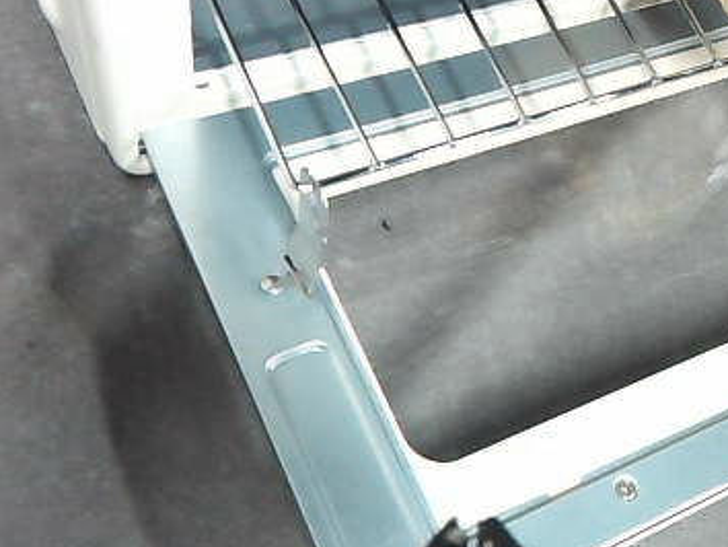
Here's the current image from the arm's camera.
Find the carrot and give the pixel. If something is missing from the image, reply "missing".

missing

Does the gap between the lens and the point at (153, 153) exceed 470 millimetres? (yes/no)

No.

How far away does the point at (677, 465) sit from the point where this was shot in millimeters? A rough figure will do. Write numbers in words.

Two hundred fifty-nine millimetres.

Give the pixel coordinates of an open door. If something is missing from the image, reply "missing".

(706, 445)

